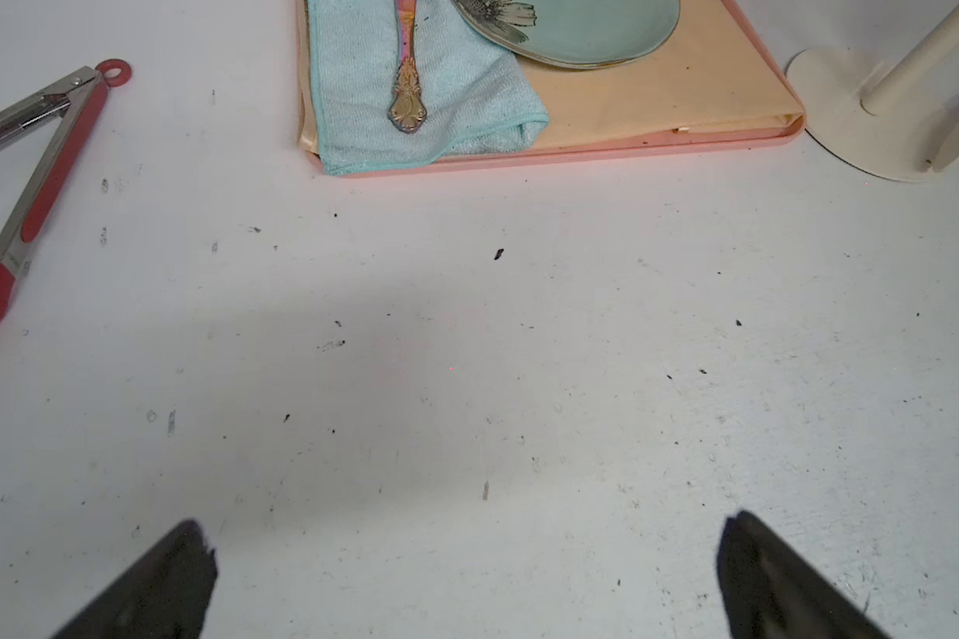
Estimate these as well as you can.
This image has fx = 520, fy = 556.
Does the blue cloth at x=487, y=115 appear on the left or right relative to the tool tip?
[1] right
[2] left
1
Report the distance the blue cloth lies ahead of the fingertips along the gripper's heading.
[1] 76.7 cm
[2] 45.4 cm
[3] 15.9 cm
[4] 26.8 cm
4
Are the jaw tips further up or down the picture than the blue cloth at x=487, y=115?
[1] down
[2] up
1
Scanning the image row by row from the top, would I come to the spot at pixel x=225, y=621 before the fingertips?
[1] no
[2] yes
1
